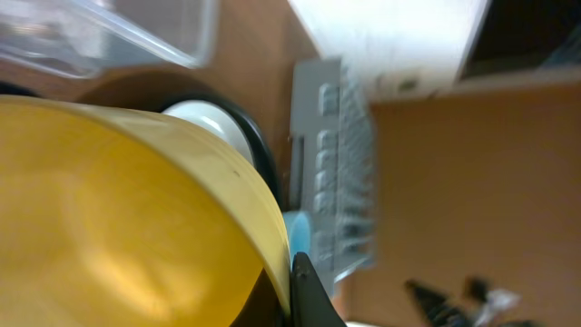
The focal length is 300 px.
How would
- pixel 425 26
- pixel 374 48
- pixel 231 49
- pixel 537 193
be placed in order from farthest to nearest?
1. pixel 537 193
2. pixel 374 48
3. pixel 425 26
4. pixel 231 49

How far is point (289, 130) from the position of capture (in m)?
0.583

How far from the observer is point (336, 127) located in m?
0.564

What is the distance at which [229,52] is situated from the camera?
1.304 feet

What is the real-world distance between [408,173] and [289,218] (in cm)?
73.2

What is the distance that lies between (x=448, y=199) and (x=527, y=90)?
0.402m

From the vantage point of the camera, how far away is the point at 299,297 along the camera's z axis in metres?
0.066

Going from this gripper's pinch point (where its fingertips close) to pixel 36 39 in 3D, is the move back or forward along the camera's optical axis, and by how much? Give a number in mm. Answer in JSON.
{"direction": "forward", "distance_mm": 91}

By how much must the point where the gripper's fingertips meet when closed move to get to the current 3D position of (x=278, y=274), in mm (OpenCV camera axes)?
(-2, -6, -23)

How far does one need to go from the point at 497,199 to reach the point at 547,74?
0.401 meters

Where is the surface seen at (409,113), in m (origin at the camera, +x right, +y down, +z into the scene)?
(0.414, -0.175, 1.024)

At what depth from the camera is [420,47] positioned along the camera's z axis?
75.8 cm

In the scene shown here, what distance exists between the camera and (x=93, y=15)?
0.224m

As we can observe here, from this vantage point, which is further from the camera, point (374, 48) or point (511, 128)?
point (511, 128)

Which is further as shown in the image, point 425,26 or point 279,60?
point 425,26

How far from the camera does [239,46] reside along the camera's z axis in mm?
419

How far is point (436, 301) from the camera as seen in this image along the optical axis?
47.6 centimetres

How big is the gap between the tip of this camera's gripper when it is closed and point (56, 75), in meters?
0.215

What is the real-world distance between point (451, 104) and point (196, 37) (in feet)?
2.966

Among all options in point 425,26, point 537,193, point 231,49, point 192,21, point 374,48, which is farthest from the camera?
point 537,193

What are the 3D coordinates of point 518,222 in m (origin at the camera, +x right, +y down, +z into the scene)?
(0.659, 0.170, 0.844)

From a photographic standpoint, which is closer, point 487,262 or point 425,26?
point 425,26

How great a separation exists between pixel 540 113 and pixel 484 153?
0.596 ft

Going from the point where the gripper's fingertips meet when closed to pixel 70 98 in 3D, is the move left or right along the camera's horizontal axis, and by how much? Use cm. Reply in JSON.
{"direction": "left", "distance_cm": 15.7}

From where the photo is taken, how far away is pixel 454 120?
0.959 metres

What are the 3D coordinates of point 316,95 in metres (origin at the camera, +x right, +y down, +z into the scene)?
(0.051, -0.137, 0.591)

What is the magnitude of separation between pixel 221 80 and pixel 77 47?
18.3cm
